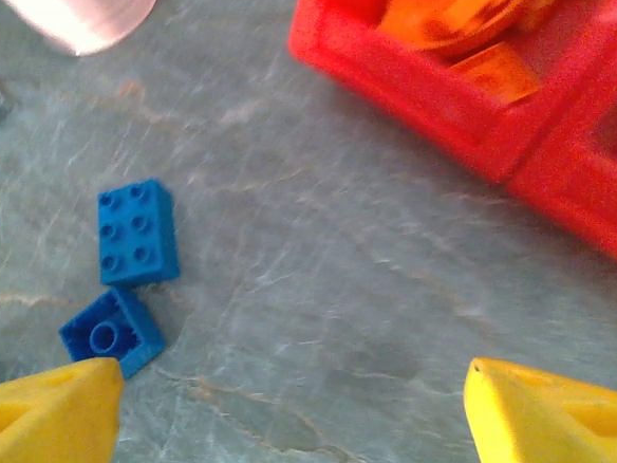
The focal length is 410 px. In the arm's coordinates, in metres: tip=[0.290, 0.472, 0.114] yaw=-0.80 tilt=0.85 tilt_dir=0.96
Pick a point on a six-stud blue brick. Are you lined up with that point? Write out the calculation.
Six-stud blue brick: pixel (137, 233)
Going straight down, the gripper lands at: (337, 380)
Error right in the picture ≈ -0.089 m
Error up in the picture ≈ 0.066 m
Picture right, in the arm's axes = (cos(yaw), sin(yaw)) = (cos(-0.80), sin(-0.80)) = (0.697, -0.717)
Picture up, in the arm's axes = (-sin(yaw), cos(yaw)) = (0.717, 0.697)
Move = error right × picture right + error up × picture up = -0.089 × (0.697, -0.717) + 0.066 × (0.717, 0.697) = (-0.015, 0.110) m
Target = tip + move = (0.290, 0.472) + (-0.015, 0.110) = (0.275, 0.582) m
Length of the move = √((-0.015)² + 0.110²) = 0.111 m
Lined up (within 0.02 m)? 0.111 ≥ 0.02, so no
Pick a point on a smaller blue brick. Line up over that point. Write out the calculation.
Smaller blue brick: pixel (111, 334)
Going straight down, the gripper lands at: (337, 380)
Error right in the picture ≈ -0.101 m
Error up in the picture ≈ 0.020 m
Picture right, in the arm's axes = (cos(yaw), sin(yaw)) = (cos(-0.80), sin(-0.80)) = (0.697, -0.717)
Picture up, in the arm's axes = (-sin(yaw), cos(yaw)) = (0.717, 0.697)
Move = error right × picture right + error up × picture up = -0.101 × (0.697, -0.717) + 0.020 × (0.717, 0.697) = (-0.056, 0.086) m
Target = tip + move = (0.290, 0.472) + (-0.056, 0.086) = (0.234, 0.558) m
Length of the move = √((-0.056)² + 0.086²) = 0.103 m
Lined up to begin with (within 0.02 m)? 0.103 ≥ 0.02, so no
